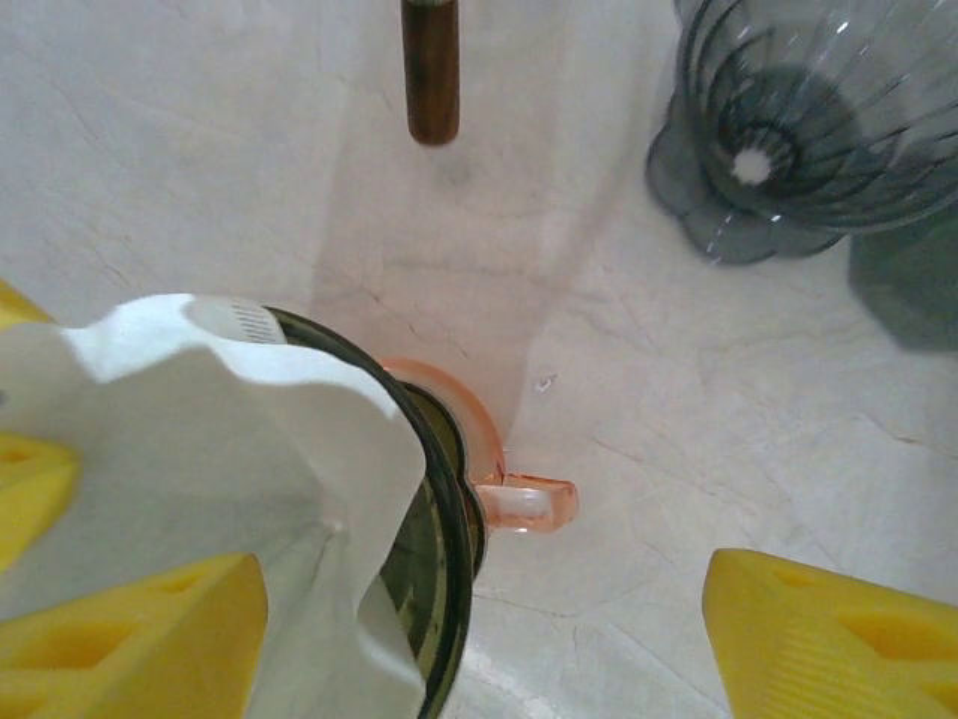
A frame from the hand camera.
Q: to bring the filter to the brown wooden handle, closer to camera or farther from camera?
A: farther
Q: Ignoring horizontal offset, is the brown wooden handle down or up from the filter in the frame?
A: up
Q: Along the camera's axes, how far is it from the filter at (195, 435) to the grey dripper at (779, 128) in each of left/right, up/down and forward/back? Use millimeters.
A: right: 193 mm, then up: 117 mm, then forward: 129 mm
